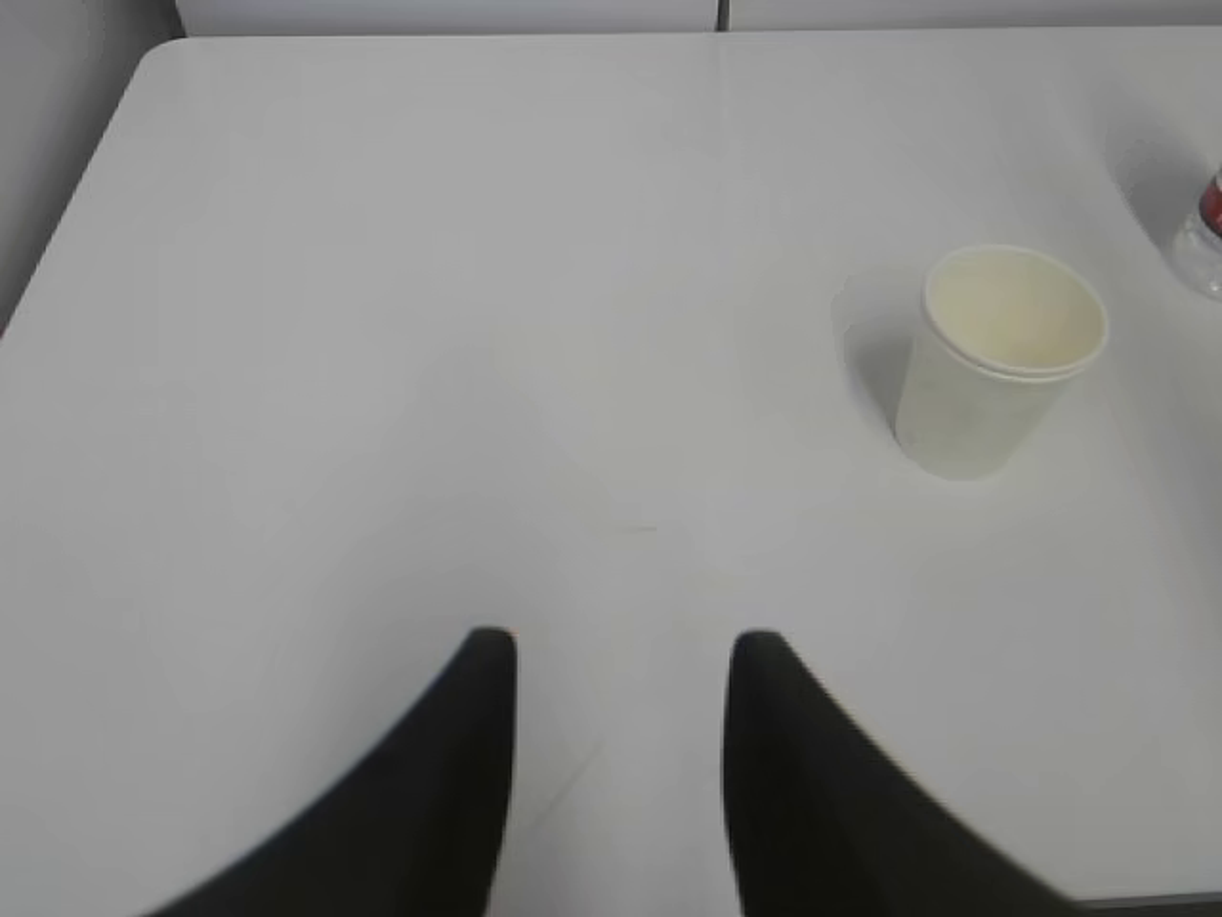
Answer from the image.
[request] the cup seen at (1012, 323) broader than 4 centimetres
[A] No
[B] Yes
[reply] B
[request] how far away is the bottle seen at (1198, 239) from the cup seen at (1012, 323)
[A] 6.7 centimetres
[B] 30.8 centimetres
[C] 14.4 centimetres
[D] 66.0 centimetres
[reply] C
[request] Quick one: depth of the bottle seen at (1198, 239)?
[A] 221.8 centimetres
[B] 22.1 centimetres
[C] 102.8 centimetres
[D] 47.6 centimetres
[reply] D
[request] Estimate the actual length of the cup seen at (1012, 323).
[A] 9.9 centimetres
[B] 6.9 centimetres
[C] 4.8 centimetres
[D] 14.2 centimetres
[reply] A
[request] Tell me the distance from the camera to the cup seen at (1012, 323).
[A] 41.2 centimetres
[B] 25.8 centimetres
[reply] A
